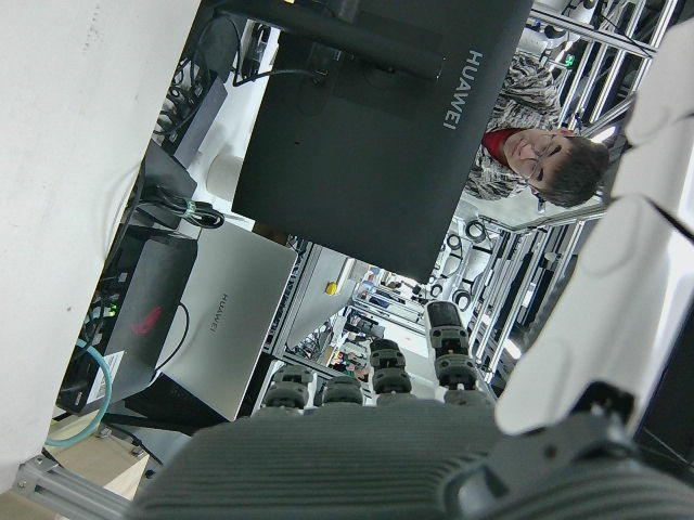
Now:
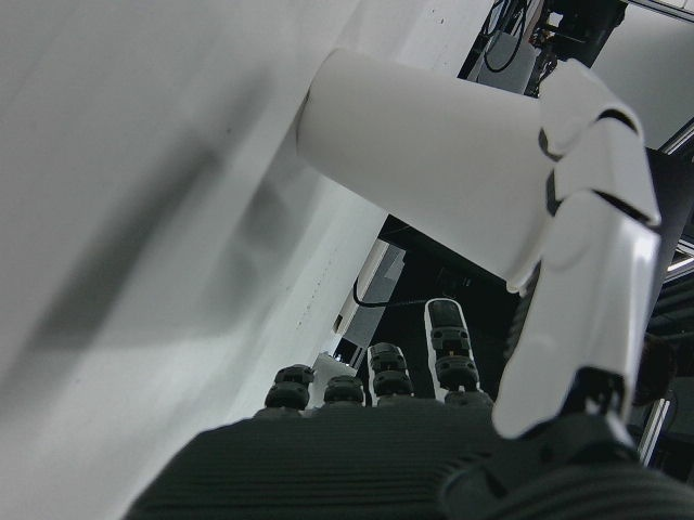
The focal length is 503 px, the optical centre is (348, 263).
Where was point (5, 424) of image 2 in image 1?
out of view
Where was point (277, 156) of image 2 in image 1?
out of view
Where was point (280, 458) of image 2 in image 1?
on the gripper
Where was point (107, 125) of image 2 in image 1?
out of view
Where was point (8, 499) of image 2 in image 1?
out of view
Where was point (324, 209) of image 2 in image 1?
out of view
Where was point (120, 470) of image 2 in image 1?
out of view
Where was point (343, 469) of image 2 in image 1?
on the gripper
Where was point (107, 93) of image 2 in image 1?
out of view
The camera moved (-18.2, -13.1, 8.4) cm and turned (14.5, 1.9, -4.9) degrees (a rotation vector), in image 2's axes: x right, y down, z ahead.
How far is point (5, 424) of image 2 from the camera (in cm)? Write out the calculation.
In image 1: out of view, so can't triangulate
Depth ≈ 12.2 cm
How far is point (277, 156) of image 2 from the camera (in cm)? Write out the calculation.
In image 1: out of view, so can't triangulate
Depth ≈ 20.1 cm
